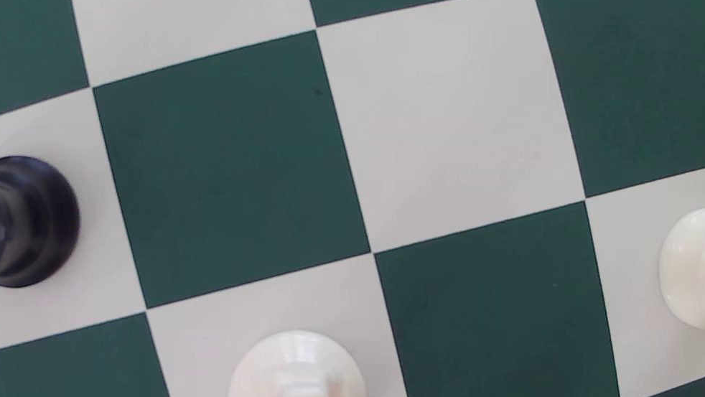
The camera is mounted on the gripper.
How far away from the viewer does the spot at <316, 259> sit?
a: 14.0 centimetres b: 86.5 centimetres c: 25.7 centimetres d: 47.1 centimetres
a
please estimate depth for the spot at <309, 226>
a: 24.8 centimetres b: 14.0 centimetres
b
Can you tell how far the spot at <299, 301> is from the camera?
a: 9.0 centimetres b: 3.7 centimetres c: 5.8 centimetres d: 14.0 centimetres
d
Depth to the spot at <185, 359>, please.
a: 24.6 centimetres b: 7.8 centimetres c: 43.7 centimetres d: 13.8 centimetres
d
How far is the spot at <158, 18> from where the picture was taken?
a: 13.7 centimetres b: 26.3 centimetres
a
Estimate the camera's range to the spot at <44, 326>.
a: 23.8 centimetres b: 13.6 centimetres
b
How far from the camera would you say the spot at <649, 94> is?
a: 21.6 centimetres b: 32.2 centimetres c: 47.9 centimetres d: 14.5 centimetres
d
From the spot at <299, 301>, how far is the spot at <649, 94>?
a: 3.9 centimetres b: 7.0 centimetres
b
